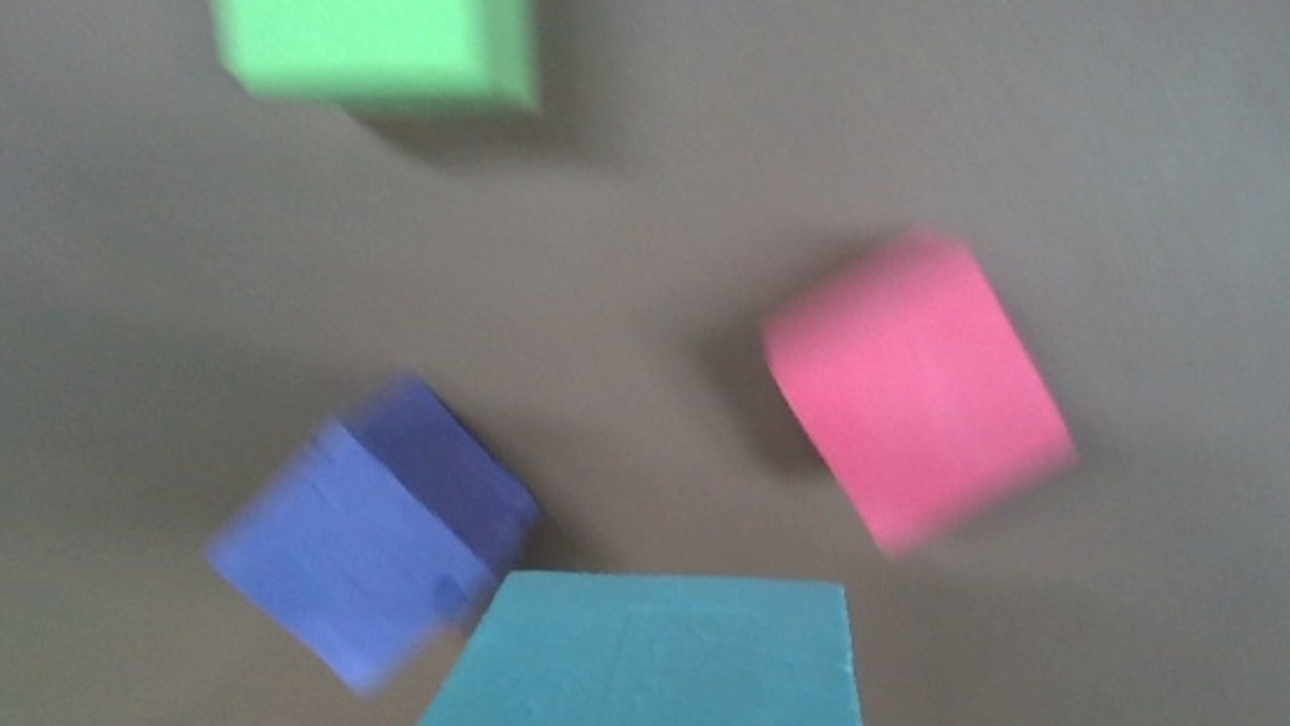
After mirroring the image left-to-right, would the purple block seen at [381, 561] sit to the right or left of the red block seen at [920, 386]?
right

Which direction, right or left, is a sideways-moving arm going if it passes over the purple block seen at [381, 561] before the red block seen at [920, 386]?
right

